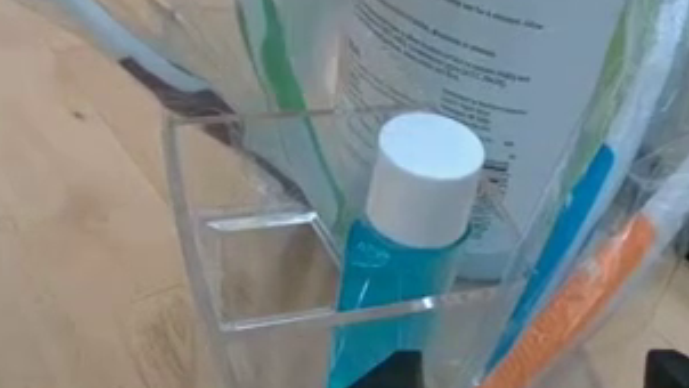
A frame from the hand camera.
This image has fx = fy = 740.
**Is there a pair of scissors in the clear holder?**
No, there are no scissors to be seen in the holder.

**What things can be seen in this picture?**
There is a clear plastic holder, a teal bottle with a white cap, several toothbrushes in clear wrapping, and a large pale container with printed text, with a wooden surface below.

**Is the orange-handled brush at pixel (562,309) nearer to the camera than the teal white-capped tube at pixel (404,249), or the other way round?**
orange-handled brush

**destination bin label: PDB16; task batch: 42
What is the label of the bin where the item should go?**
PDB16

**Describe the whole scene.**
A clear divided holder stands on a light wooden surface and holds a teal bottle with a white cap. Toothbrushes with differently coloured handles, in clear wrapping, lean around it, and a large pale container with printed text is behind. Dark gripper tips show at the bottom edge of the photo.

